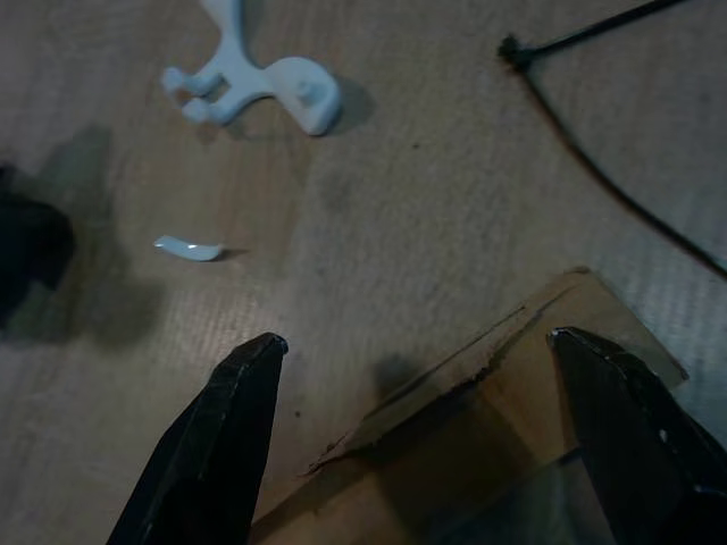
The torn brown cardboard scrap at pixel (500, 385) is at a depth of 0.12 meters.
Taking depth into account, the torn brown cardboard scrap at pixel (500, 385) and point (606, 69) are 0.10 meters apart.
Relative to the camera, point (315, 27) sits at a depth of 0.18 meters.
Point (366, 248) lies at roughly 0.15 meters from the camera.
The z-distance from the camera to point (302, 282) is 0.15 meters.
